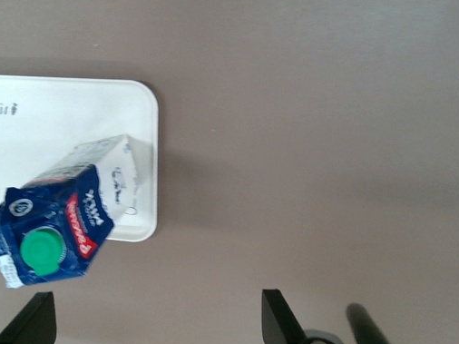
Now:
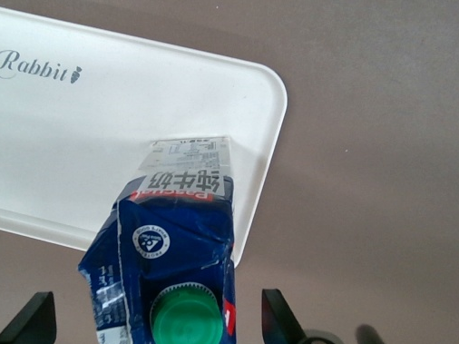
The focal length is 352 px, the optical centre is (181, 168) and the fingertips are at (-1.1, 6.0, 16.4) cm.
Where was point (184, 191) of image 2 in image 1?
[51, 177]
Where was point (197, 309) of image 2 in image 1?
[43, 240]
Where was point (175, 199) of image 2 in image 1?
[42, 182]
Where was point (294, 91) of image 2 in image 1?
[166, 95]
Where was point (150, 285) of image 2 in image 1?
[19, 230]
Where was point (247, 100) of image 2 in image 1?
[132, 106]
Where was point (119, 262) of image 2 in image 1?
out of view
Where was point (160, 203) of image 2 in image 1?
[32, 186]
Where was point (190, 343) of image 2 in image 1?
[42, 258]
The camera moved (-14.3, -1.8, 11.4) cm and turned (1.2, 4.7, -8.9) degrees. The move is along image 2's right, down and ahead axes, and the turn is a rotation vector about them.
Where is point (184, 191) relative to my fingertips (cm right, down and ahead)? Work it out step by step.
Same point in image 1: (51, 177)
Lens distortion: small
Corrected for the turn = (51, 177) rotated by (-1.2, -4.7, 8.9) degrees = (17, 162)
Shift in x = 17 − 184 = -167 px
Pixels from centre = 17 − 181 = -164 px
Depth = (focal length × move right − pixels from centre × move ahead) ÷ shift = (352 × (-14.3) − (-164) × 11.4) ÷ (-167) = (-5033.6 − (-1869.6)) ÷ (-167) = -3164 ÷ (-167) = 18.9 cm
Right of the camera = (x − centre x) × depth ÷ focal length = (184 − 181) × 18.9 ÷ 352 = 0.2 cm
Down from the camera = (y − centre y) × depth ÷ focal length = (191 − 168) × 18.9 ÷ 352 = 1.2 cm
From the fingertips = (right, down, depth) − fingertips = (0.2, 1.2, 18.9) − (-1.1, 6.0, 16.4) = (1.3, -4.8, 2.5) cm
Between the fingers? no
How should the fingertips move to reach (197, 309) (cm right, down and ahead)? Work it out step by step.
Same point in image 1: (43, 240)
Lens distortion: small
Corrected for the turn = (43, 240) rotated by (-1.2, -4.7, 8.9) degrees = (-3, 225)
Shift in x = -3 − 197 = -200 px
Pixels from centre = -3 − 181 = -184 px
Depth = (focal length × move right − pixels from centre × move ahead) ÷ shift = (352 × (-14.3) − (-184) × 11.4) ÷ (-200) = (-5033.6 − (-2097.6)) ÷ (-200) = -2936 ÷ (-200) = 14.7 cm
Right of the camera = (x − centre x) × depth ÷ focal length = (197 − 181) × 14.7 ÷ 352 = 0.7 cm
Down from the camera = (y − centre y) × depth ÷ focal length = (309 − 168) × 14.7 ÷ 352 = 5.9 cm
From the fingertips = (right, down, depth) − fingertips = (0.7, 5.9, 14.7) − (-1.1, 6.0, 16.4) = (1.8, -0.1, -1.7) cm
Between the fingers? yes
